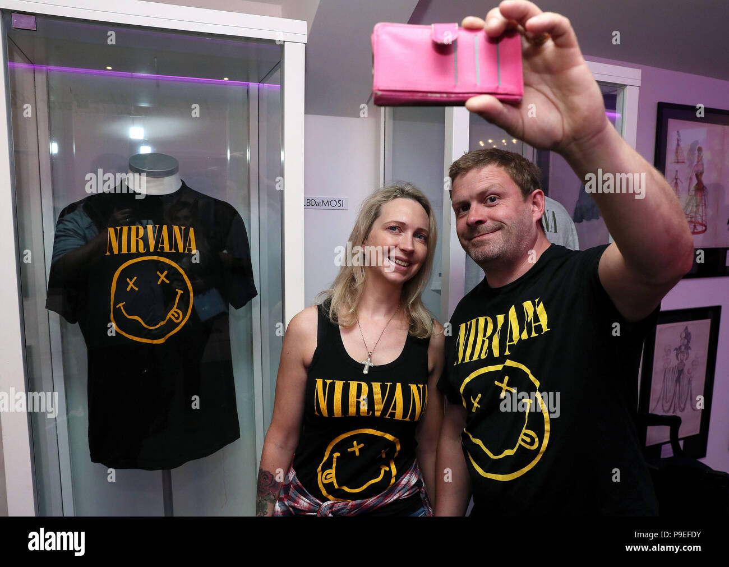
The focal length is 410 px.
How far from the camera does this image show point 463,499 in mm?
1212

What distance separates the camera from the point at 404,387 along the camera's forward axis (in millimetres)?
1138

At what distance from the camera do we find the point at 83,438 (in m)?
1.38

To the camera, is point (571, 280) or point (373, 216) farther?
point (373, 216)

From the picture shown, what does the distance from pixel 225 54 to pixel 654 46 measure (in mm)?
2068

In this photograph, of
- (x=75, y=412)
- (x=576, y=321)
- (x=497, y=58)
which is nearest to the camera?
(x=497, y=58)

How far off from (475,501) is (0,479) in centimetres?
174

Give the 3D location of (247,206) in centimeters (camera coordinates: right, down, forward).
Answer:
(-40, -26, 140)

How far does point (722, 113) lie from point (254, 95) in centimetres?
247

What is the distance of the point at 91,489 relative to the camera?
4.63ft

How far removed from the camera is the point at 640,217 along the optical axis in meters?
0.66

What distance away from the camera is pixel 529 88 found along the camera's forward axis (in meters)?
0.60

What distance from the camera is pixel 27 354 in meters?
1.23

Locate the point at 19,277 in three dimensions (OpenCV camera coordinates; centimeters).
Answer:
(-100, -2, 119)

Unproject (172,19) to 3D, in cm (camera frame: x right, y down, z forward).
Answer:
(-55, -76, 119)

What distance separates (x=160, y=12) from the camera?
1183 mm

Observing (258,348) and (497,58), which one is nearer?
(497,58)

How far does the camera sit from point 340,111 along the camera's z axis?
194cm

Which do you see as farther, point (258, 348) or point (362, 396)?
point (258, 348)

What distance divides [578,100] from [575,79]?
1.1 inches

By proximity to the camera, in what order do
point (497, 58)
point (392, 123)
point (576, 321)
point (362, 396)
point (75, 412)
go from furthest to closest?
point (392, 123)
point (75, 412)
point (362, 396)
point (576, 321)
point (497, 58)

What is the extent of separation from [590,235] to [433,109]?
77 centimetres

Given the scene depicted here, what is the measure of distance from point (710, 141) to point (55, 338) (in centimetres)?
311
